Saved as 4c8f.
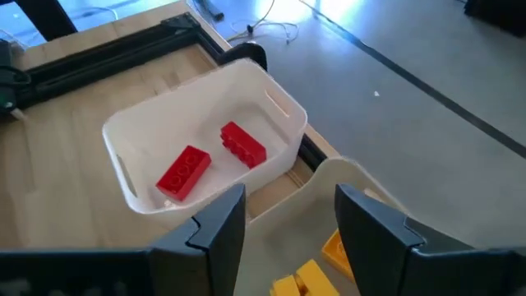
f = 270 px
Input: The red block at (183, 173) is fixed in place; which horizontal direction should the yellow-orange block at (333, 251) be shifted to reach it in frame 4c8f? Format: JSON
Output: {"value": "left"}
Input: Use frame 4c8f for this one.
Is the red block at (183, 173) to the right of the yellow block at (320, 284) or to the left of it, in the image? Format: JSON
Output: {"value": "left"}
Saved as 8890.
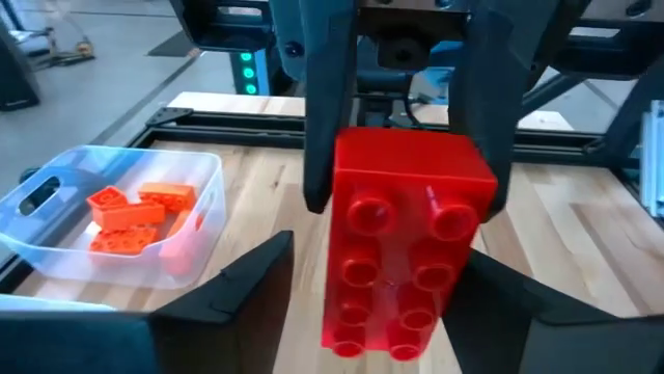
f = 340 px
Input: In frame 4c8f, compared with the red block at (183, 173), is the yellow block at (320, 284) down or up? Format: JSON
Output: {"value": "down"}
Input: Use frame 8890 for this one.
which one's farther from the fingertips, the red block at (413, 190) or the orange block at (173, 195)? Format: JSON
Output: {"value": "orange block"}
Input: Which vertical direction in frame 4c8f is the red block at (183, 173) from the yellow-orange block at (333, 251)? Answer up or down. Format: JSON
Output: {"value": "up"}
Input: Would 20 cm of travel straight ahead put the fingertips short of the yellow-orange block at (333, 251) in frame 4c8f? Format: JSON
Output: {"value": false}
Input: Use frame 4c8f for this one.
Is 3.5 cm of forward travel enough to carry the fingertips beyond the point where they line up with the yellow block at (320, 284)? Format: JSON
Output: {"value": false}
